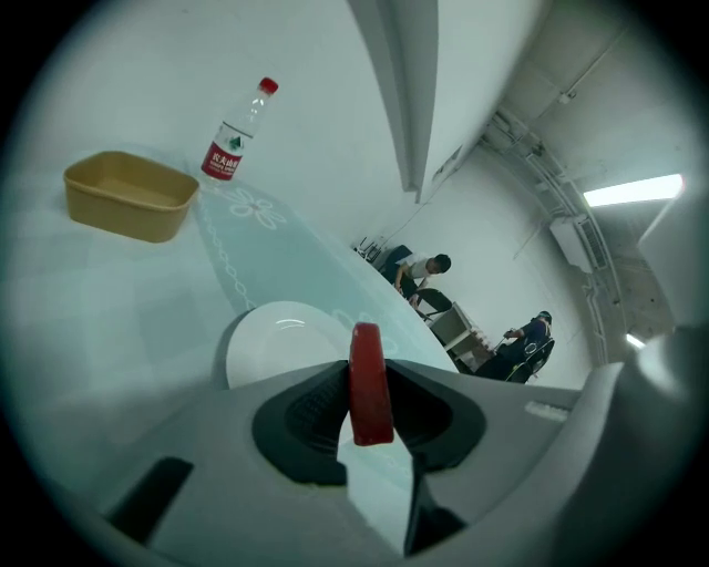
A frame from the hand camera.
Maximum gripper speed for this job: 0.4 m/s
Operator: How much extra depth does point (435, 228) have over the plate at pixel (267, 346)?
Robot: Around 251.7 cm, I think.
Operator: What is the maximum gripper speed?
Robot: The maximum gripper speed is 0.4 m/s.
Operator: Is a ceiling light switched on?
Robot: Yes, it is on.
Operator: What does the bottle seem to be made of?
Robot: Clear plastic
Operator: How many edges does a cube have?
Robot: A cube has twelve edges.
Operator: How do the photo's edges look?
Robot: The edges fade to black, with the corners fully dark.
